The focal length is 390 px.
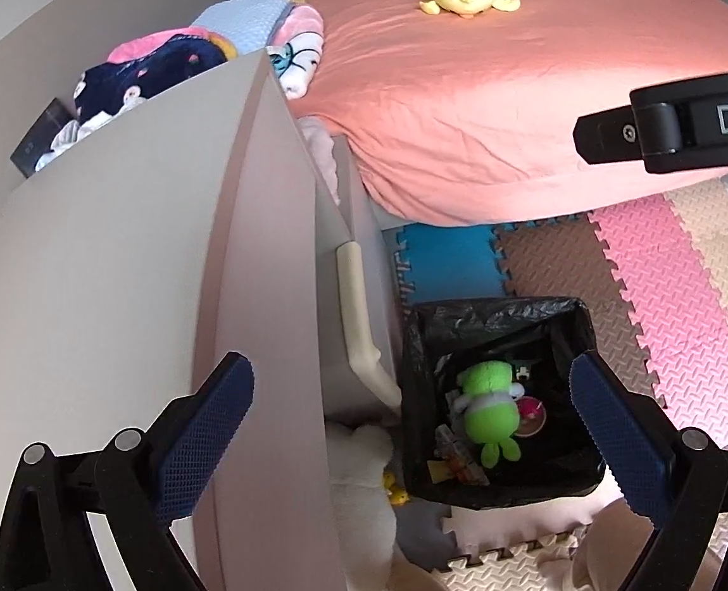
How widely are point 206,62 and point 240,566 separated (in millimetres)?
610

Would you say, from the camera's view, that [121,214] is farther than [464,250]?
No

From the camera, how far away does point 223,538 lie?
13.5 cm

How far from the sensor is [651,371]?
69.5 centimetres

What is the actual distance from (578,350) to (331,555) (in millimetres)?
535

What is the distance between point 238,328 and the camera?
0.668ft

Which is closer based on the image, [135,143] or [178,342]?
[178,342]

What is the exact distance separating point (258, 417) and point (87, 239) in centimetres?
18.7

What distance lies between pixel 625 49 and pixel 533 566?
1.132 m

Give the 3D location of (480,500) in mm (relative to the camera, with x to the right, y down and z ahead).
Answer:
(169, 323, 526)

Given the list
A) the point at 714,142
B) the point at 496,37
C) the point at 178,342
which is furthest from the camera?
the point at 496,37

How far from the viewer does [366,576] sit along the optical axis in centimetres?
56.6

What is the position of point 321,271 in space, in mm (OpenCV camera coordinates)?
(-62, -35, 561)

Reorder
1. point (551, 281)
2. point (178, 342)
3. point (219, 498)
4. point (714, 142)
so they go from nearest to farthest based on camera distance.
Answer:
1. point (714, 142)
2. point (219, 498)
3. point (178, 342)
4. point (551, 281)

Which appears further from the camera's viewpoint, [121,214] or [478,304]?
[478,304]

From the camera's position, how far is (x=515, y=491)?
1.736 feet

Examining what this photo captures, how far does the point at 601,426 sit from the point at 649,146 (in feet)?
0.223

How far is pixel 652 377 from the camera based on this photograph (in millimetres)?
688

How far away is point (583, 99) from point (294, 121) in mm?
623

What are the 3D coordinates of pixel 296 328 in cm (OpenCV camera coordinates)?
(-5.1, 2.5, 29.4)

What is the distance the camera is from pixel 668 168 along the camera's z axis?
64 mm

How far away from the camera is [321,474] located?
10.48 inches

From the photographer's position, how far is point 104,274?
20.9cm
